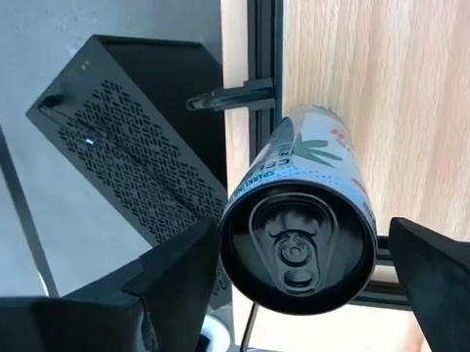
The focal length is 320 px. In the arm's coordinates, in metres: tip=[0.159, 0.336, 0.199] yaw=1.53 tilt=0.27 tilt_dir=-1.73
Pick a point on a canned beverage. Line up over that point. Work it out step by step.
Canned beverage: at (299, 224)
Spot straight below the gripper: (304, 234)
Gap right in the picture ≈ 0.000 m
Gap up in the picture ≈ 0.008 m
Picture right, in the arm's axes = (cos(yaw), sin(yaw)) = (cos(1.53), sin(1.53)) = (0.041, 0.999)
Picture up, in the arm's axes = (-sin(yaw), cos(yaw)) = (-0.999, 0.041)
Move = gap right · picture right + gap up · picture up = 0.000 · (0.041, 0.999) + 0.008 · (-0.999, 0.041) = (-0.008, 0.000) m
Goal = tip + move = (0.159, 0.336) + (-0.008, 0.000) = (0.151, 0.336) m
Length of the move = √((-0.008)² + 0.000²) = 0.008 m
Lined up already (within 0.02 m)? 0.008 < 0.02, so yes
